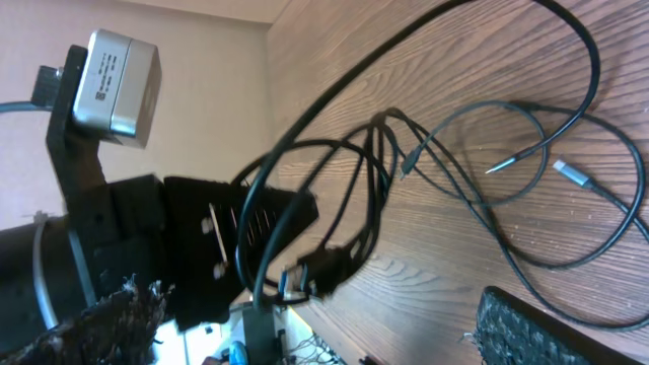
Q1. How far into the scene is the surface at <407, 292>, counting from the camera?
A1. 0.485 metres.

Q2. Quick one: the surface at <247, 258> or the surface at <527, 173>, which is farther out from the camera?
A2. The surface at <527, 173>.

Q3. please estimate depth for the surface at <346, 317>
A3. 0.662 metres.

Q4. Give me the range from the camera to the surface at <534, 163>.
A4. 0.305 metres.

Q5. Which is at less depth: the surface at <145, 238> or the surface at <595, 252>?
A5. The surface at <145, 238>.

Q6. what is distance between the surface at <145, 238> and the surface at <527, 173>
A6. 0.324 metres.

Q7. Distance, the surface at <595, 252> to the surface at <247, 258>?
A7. 0.281 metres.

